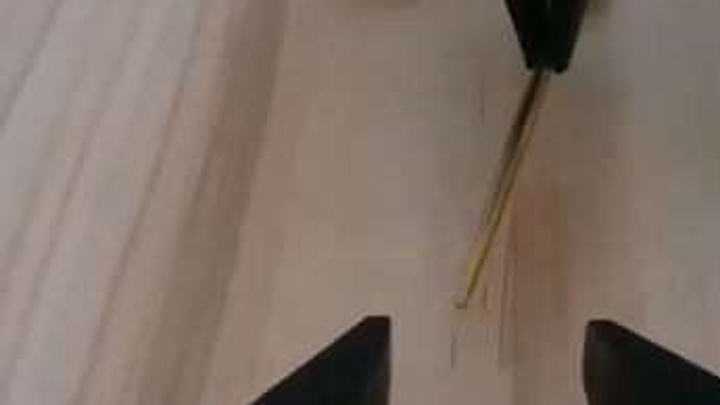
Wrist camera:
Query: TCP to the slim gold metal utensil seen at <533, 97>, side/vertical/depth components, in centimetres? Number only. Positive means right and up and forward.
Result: (+2.8, +1.6, +18.8)
